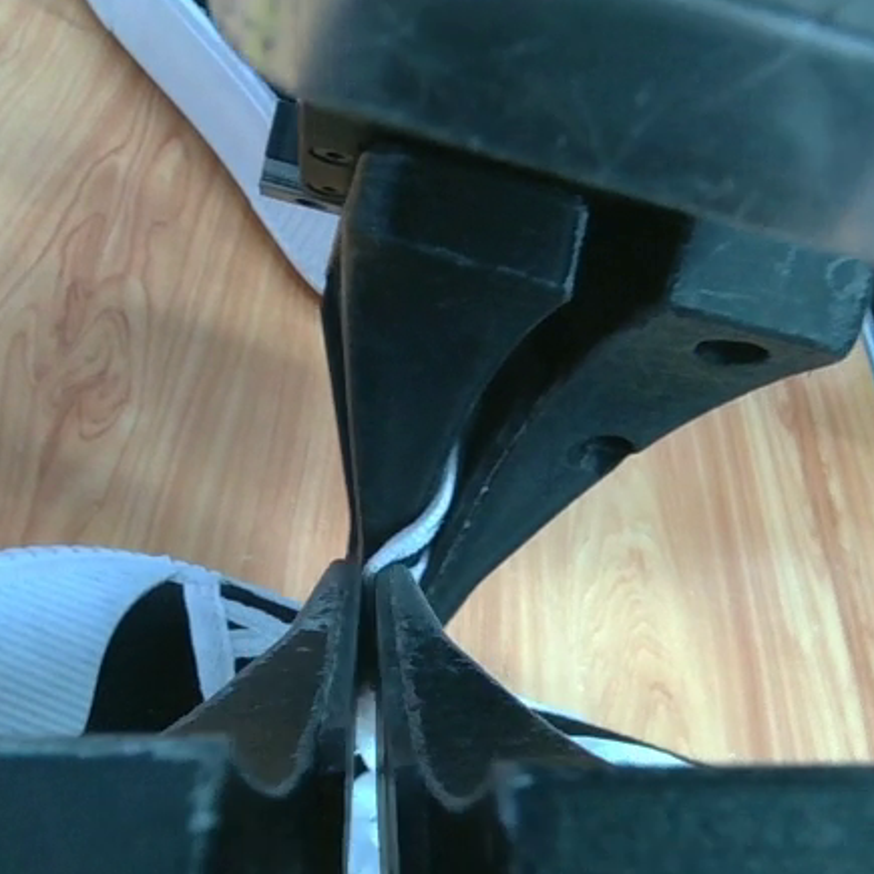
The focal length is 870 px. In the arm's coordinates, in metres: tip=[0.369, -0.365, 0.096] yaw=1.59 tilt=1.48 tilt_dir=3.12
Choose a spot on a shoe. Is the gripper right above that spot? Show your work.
Shoe: at (181, 31)
Where the gripper would land: (368, 578)
Error right in the picture ≈ -0.050 m
Error up in the picture ≈ 0.214 m
Picture right, in the arm's axes = (cos(yaw), sin(yaw)) = (cos(1.59), sin(1.59)) = (-0.019, 1.000)
Picture up, in the arm's axes = (-sin(yaw), cos(yaw)) = (-1.000, -0.019)
Move = error right × picture right + error up × picture up = -0.050 × (-0.019, 1.000) + 0.214 × (-1.000, -0.019) = (-0.213, -0.054) m
Goal = tip + move = (0.369, -0.365) + (-0.213, -0.054) = (0.156, -0.419) m
Length of the move = √((-0.213)² + (-0.054)²) = 0.220 m
Lined up (within 0.02 m)? 0.220 ≥ 0.02, so no
